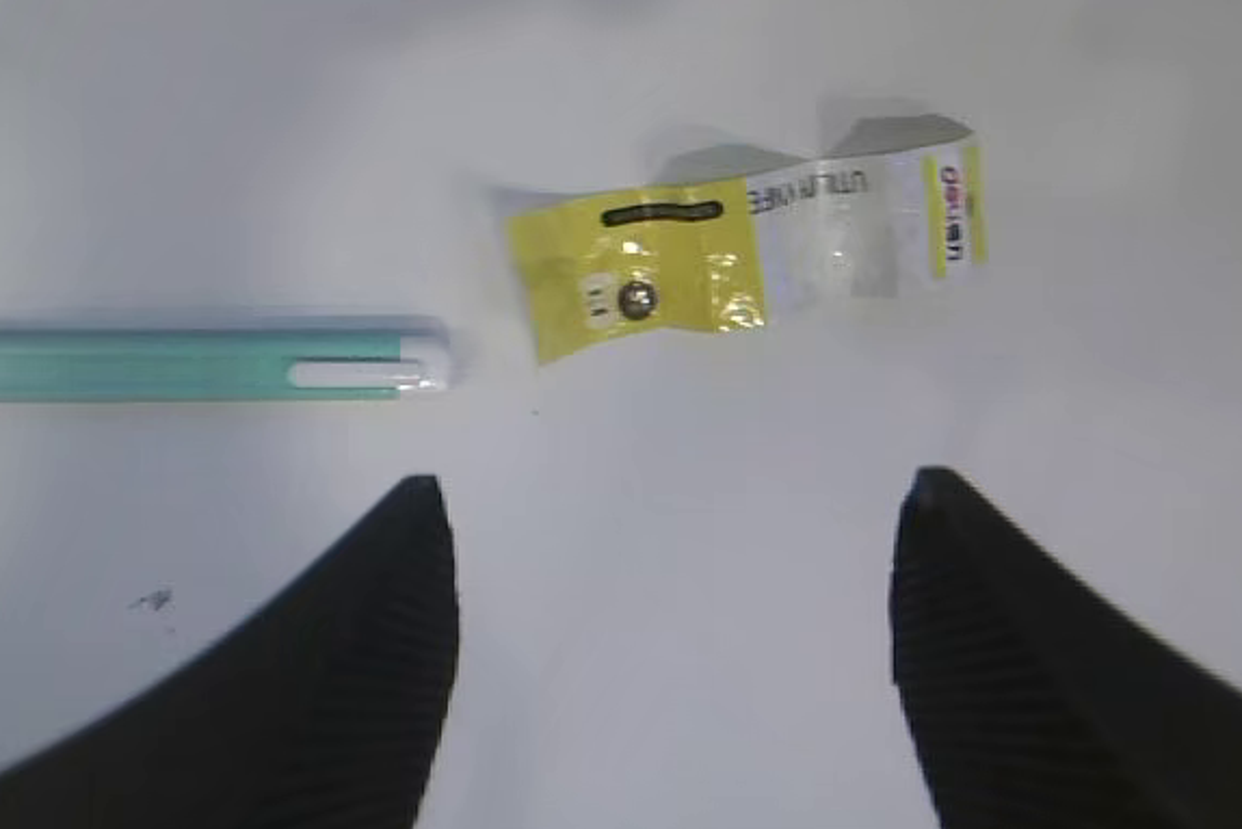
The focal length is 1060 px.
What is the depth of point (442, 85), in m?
0.260
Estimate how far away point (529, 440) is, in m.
0.281
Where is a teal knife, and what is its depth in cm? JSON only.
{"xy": [204, 360], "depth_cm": 24.6}
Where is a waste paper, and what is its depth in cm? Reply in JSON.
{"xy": [743, 262], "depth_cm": 27.2}
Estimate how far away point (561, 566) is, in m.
0.290
